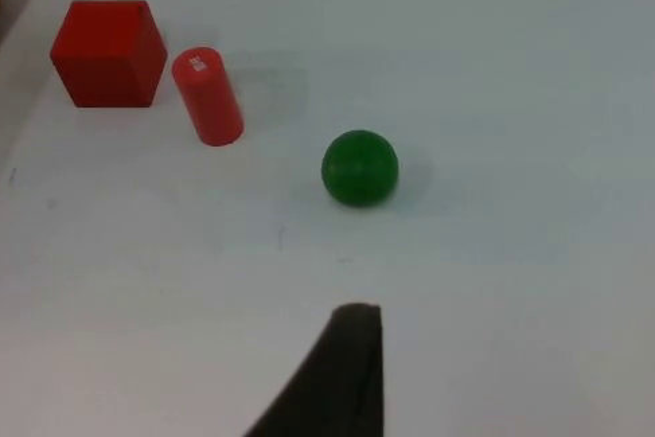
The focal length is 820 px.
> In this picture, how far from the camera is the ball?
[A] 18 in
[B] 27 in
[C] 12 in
[A] 18 in
